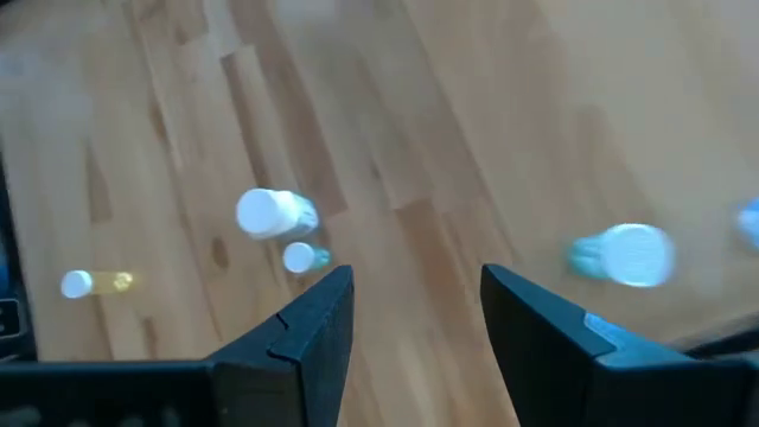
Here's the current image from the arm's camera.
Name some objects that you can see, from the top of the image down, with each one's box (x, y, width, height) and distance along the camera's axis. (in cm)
white bottle: [236, 189, 83, 51]; 32.8 cm
teal bottle white cap: [570, 224, 105, 63]; 16.2 cm
teal bottle white cap: [282, 242, 49, 32]; 34.2 cm
teal bottle white cap: [60, 270, 34, 29]; 37.5 cm

